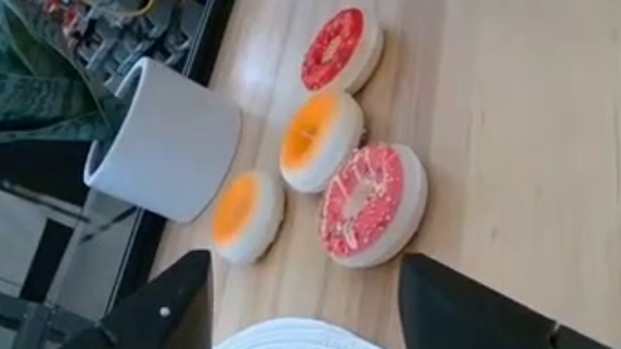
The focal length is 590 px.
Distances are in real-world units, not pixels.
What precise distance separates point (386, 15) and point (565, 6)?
0.109 m

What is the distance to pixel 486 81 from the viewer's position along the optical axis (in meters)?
0.216

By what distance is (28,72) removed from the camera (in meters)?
0.334

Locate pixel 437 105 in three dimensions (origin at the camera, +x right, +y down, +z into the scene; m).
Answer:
(0.048, -0.027, 0.234)

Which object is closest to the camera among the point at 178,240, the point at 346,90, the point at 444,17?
the point at 444,17

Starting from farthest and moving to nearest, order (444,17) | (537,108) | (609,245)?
(444,17) → (537,108) → (609,245)

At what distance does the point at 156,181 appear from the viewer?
37.2 cm

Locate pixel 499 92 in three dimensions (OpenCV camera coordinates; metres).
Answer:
(0.064, -0.028, 0.209)

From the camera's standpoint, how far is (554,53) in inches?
7.72

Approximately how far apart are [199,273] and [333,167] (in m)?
0.163

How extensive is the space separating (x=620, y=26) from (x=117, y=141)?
0.270 m

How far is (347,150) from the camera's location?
10.01 inches

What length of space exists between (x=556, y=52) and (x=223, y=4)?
39.9 cm

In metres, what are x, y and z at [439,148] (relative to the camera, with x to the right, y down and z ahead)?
(0.046, -0.009, 0.222)

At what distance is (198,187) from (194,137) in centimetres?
3.3

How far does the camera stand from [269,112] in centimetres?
36.9

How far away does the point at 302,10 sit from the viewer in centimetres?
39.2

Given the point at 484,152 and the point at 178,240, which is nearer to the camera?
the point at 484,152

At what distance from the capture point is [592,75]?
18.1cm

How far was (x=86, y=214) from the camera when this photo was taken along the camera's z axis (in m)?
3.964

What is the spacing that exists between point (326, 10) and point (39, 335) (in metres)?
2.332

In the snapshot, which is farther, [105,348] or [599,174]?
[599,174]
